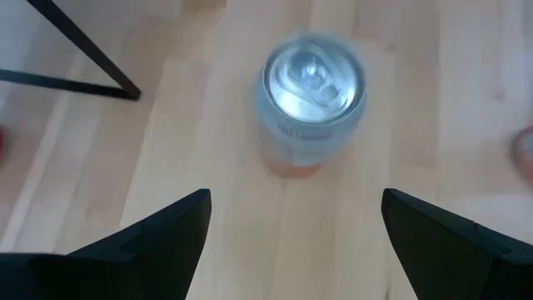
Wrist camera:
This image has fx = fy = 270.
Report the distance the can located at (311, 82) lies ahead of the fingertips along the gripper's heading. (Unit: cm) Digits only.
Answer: 4.9
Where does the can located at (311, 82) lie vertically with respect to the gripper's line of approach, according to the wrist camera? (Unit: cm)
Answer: up 4.2
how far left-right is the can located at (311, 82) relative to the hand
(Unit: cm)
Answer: right 1.2
